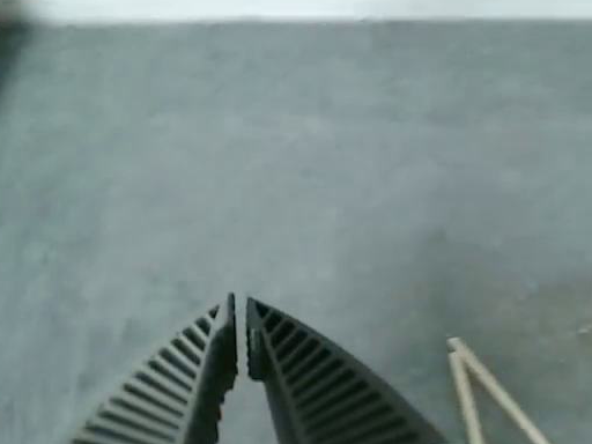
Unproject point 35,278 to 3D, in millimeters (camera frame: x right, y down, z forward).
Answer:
(-184, 40, 363)

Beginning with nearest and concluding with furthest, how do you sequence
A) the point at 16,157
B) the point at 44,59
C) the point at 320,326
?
the point at 320,326 < the point at 16,157 < the point at 44,59

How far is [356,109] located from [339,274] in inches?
5.57

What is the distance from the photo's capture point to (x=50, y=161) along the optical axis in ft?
1.330

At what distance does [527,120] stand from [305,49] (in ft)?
0.615

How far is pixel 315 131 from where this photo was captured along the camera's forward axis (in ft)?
1.343

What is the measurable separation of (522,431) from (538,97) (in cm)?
25.1

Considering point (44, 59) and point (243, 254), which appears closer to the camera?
point (243, 254)

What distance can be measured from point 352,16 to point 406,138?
13.6 centimetres

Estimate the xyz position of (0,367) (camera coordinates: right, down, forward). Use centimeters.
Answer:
(-19.4, 9.5, 33.6)

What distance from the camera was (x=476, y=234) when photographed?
1.206 feet

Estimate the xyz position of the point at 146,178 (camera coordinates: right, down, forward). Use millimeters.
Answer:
(-114, -33, 395)

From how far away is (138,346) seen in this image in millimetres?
339

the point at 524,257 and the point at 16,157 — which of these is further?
the point at 16,157

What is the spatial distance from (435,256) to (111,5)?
35.3 centimetres

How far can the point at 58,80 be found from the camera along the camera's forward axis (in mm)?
441

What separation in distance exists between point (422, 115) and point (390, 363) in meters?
0.196

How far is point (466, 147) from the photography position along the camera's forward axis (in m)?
0.399

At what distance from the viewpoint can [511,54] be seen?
438mm

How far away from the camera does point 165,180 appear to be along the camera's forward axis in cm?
39.3

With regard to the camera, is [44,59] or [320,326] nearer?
[320,326]

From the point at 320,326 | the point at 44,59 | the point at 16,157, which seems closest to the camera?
the point at 320,326

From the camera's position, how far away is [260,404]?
0.321m
